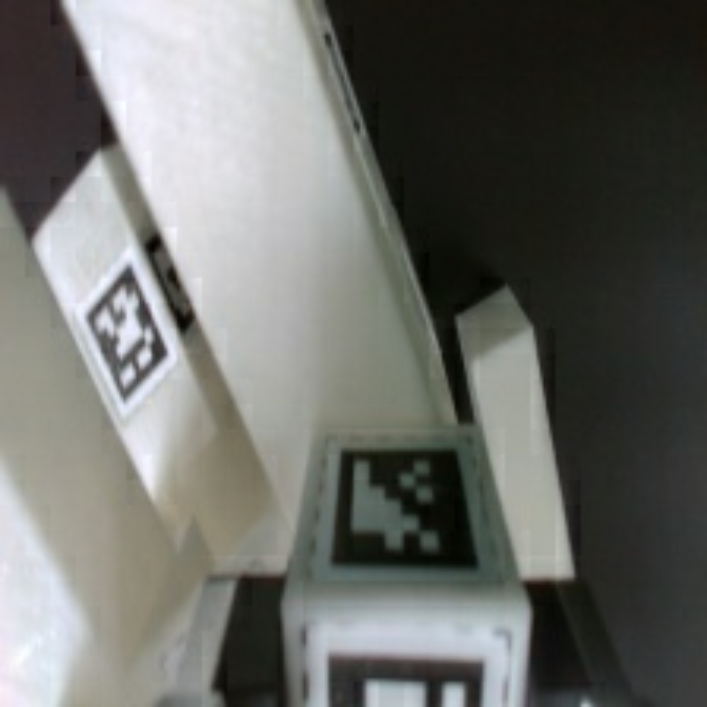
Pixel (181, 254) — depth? Approximately 8.6cm.
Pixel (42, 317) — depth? Approximately 11.4cm.
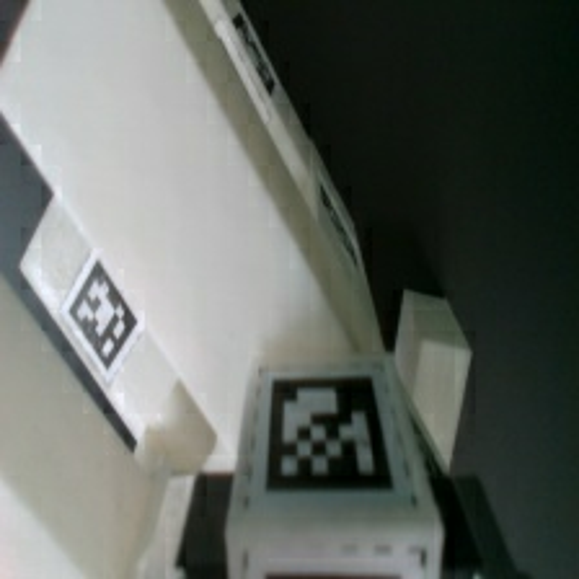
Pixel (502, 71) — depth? Approximately 17.1cm.
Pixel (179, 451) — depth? Approximately 16.1cm.
